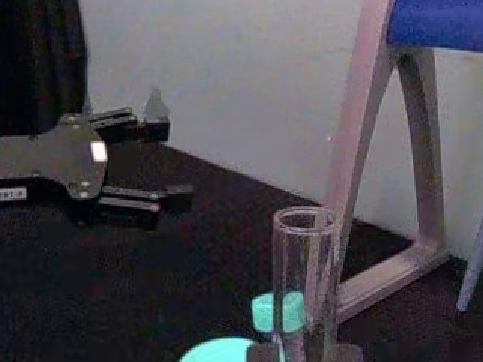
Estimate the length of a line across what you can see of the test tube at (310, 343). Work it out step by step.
Real span ≈ 1.4 cm
Edge pixels: (276, 343), (335, 343)
Span in pixels = 335 - 276 = 59 px
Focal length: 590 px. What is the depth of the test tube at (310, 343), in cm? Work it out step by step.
Distance from the camera = focal length × real span / span in pixels = 590 × 1.4 / 59 = 14.0 cm
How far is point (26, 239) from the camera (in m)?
0.57
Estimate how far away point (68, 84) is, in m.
0.98
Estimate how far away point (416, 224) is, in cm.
57.4
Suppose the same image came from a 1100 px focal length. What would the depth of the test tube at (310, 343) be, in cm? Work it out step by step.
Distance from the camera = focal length × real span / span in pixels = 1100 × 1.4 / 59 = 26.1 cm
